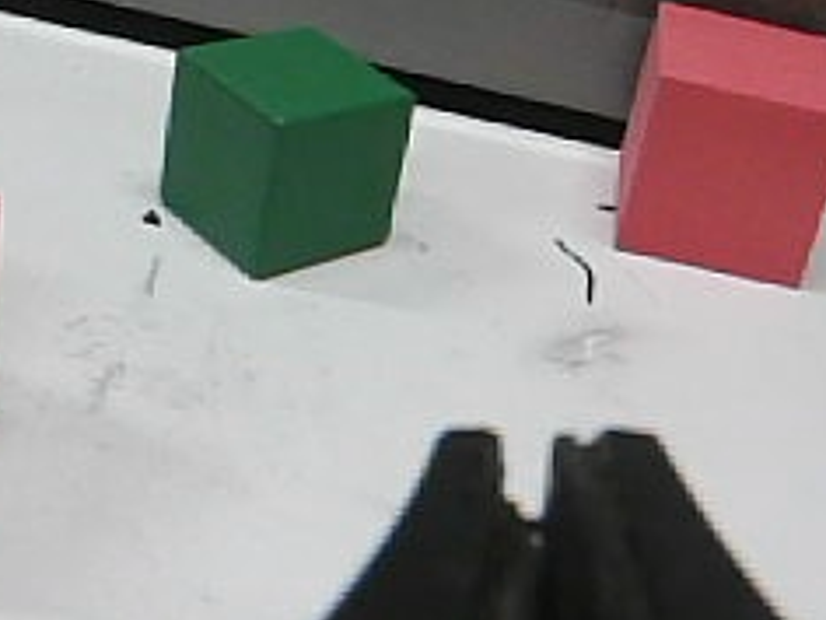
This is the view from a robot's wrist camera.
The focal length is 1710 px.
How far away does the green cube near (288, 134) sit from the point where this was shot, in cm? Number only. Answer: 44.5
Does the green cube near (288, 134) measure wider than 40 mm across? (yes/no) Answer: yes
